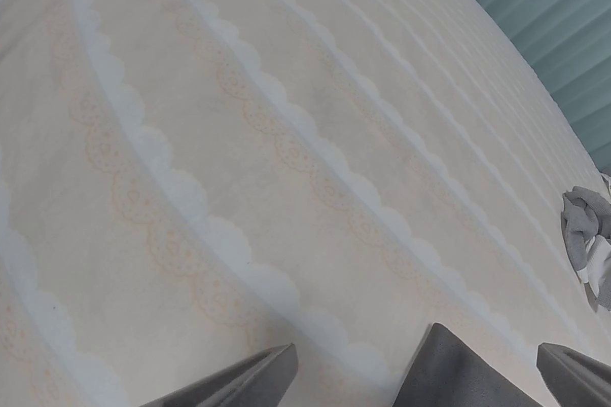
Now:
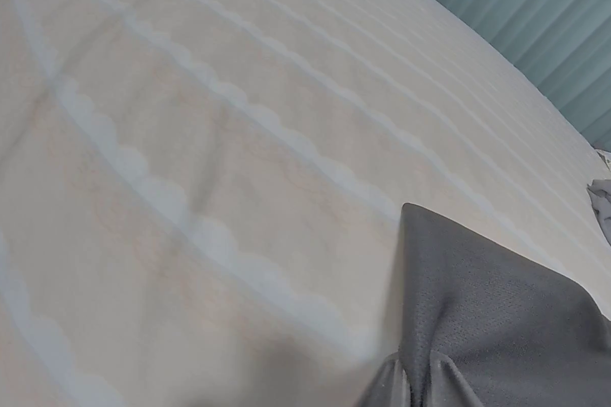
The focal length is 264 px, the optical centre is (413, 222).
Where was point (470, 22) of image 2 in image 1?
[495, 14]
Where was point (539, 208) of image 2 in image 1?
[437, 169]
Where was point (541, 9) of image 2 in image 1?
[572, 14]
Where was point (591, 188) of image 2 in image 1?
[569, 194]
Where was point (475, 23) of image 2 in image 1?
[500, 16]
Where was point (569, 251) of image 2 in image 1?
[472, 244]
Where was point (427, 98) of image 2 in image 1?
[312, 9]
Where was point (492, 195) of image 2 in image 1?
[327, 117]
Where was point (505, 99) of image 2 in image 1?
[477, 65]
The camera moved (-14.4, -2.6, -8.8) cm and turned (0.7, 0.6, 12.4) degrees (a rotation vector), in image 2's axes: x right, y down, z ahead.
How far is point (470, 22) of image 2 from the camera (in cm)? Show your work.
Same point in image 1: (495, 14)
Lens distortion: too large to triangulate
Depth ≈ 120.9 cm
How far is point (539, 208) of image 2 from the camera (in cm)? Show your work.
Same point in image 1: (437, 169)
Lens distortion: too large to triangulate
Depth ≈ 29.9 cm
